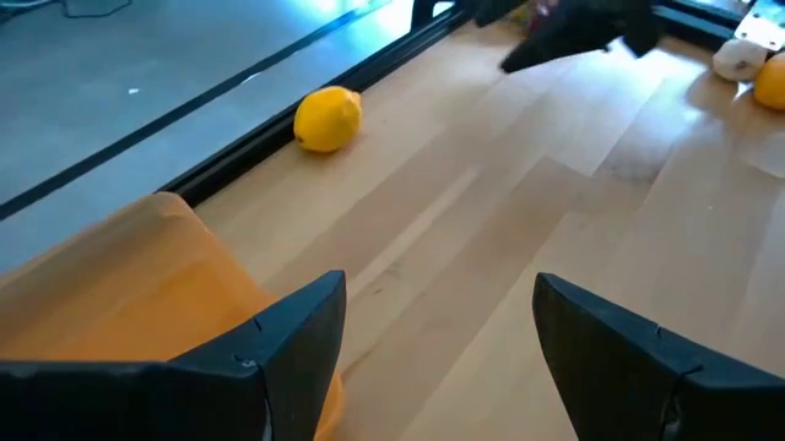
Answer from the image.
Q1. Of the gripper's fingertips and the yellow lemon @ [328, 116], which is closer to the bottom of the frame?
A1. The gripper's fingertips are nearer the bottom of the frame than the yellow lemon @ [328, 116].

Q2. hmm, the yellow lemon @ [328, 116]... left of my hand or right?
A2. Hmm, left.

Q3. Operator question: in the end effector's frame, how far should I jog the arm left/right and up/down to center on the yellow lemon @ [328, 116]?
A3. The gripper should go 70 mm left and 25 mm up.

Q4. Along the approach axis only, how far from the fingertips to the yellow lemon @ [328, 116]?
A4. Looks like 261 mm.

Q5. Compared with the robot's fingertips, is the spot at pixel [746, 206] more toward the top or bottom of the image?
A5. The spot at pixel [746, 206] is closer to the top edge than the robot's fingertips.

